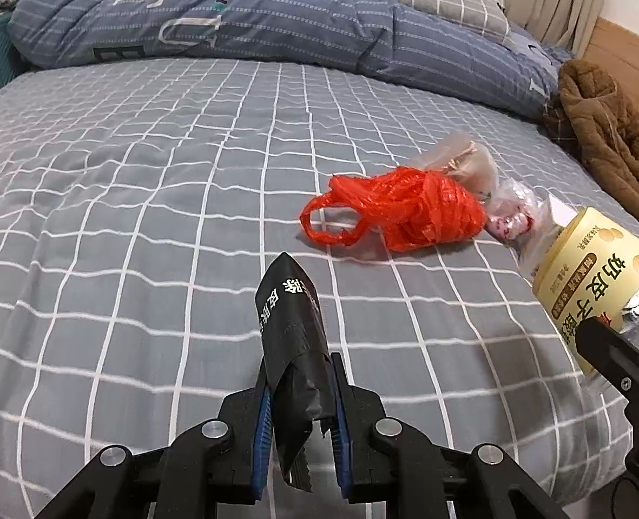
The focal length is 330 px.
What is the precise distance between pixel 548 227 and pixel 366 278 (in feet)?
0.583

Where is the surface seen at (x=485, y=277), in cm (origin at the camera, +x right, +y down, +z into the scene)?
(14.3, 1.3, 26.2)

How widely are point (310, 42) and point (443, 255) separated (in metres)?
0.620

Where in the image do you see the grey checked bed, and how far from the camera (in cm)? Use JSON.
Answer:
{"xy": [113, 203], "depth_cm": 23.6}

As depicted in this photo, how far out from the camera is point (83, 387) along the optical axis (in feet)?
0.437

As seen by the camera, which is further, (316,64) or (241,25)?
(316,64)

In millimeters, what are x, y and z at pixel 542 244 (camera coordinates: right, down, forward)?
(203, -18, 254)

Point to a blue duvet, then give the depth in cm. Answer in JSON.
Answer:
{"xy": [248, 25], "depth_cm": 59.6}

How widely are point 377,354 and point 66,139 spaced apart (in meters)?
0.430

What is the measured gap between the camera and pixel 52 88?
1.600 ft

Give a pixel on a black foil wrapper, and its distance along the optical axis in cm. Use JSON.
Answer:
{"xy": [289, 327], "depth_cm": 9.4}

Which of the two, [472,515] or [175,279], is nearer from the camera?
[472,515]

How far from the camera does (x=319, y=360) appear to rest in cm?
9.0

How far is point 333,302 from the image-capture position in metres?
0.215

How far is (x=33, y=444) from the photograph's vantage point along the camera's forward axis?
0.344 ft

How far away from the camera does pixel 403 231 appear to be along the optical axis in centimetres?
24.6

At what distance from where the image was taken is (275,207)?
0.899 ft

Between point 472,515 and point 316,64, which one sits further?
point 316,64

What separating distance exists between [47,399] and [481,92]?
1.008 meters

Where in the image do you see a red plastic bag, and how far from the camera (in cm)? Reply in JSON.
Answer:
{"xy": [400, 209], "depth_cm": 22.0}

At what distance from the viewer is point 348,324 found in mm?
203

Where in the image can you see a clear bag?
(465, 164)
